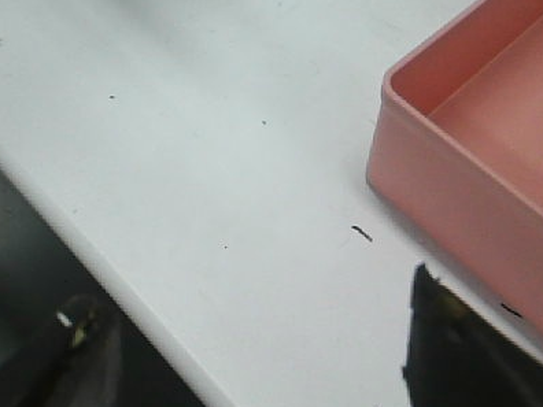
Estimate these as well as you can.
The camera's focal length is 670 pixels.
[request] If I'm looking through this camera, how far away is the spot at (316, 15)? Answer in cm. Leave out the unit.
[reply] 51.2
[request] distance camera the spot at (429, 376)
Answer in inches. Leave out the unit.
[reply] 4.2
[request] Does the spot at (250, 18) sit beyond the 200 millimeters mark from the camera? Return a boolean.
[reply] true
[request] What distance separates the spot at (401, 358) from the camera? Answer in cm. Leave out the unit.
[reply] 39.8
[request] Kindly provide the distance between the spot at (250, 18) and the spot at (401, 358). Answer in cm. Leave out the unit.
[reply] 26.7
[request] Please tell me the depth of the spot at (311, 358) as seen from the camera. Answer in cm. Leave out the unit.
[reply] 39.3
